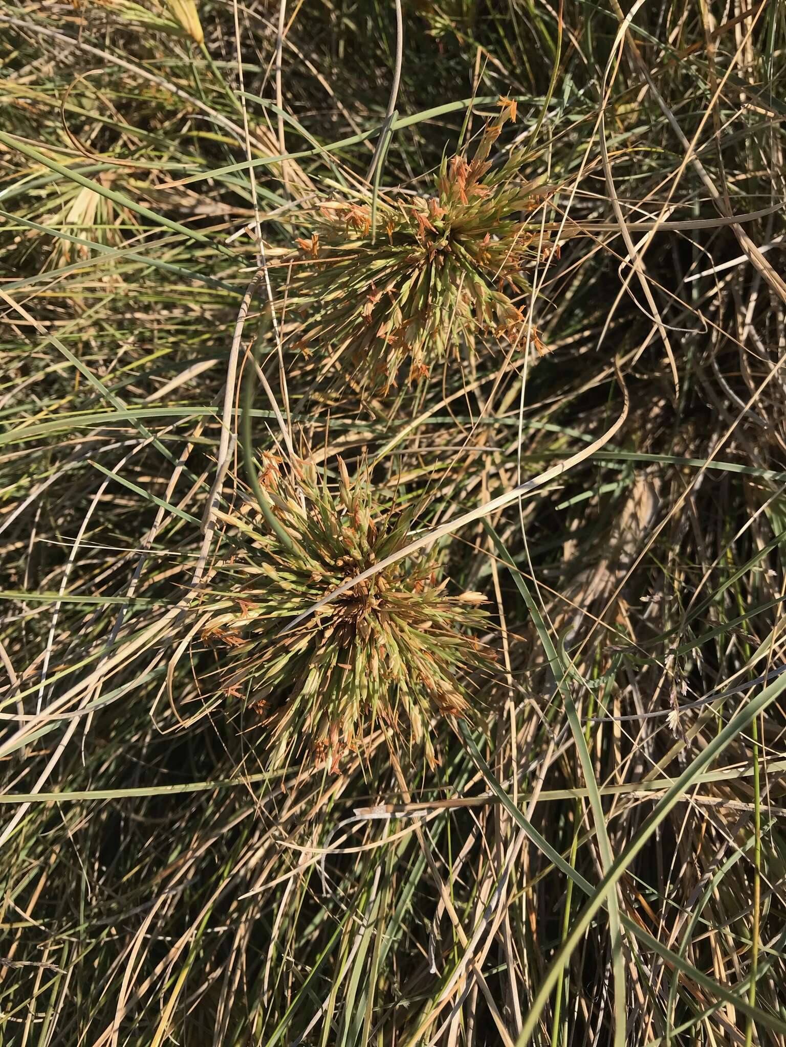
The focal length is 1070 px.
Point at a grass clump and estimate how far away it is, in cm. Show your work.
Pixel: (348, 637)
Endpoints: (263, 467), (430, 762)
Size in the image = √((430 − 263)² + (762 − 467)²) = 339 px
Actual size ≈ 13.0 cm
Depth = focal length × actual size ÷ size in the image = 1070 × 13.0 ÷ 339 = 41.0 cm
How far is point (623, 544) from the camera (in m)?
0.539
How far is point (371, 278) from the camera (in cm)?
39.5
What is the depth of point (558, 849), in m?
0.523
